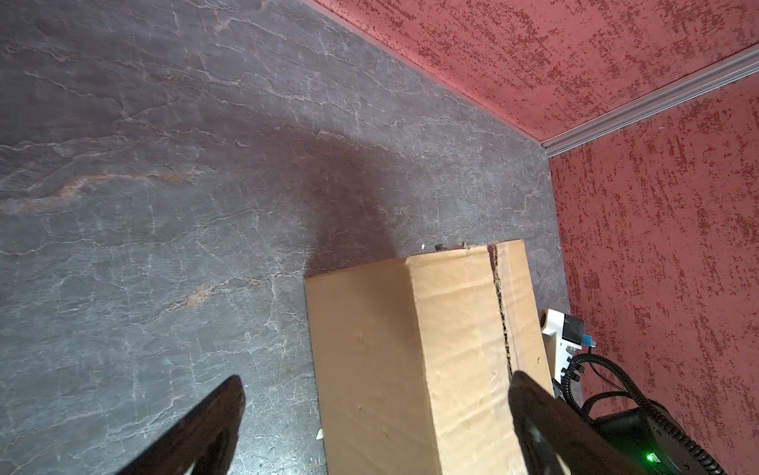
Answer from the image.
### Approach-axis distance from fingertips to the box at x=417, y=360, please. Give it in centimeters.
4.2 cm ahead.

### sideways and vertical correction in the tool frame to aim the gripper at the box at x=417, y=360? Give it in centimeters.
It's 2.4 cm to the right and 3.6 cm down in the gripper's frame.

